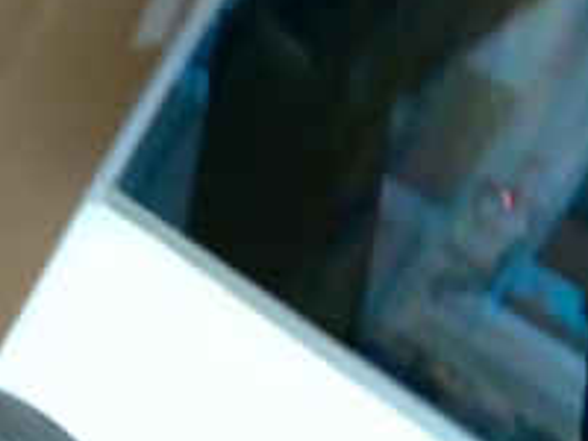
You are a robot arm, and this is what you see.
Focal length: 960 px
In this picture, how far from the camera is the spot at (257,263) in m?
The camera is 0.940 m from the spot at (257,263).
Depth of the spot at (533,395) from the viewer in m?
Approximately 0.880 m.
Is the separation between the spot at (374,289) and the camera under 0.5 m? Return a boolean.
False
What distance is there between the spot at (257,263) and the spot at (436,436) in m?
Approximately 0.222 m.
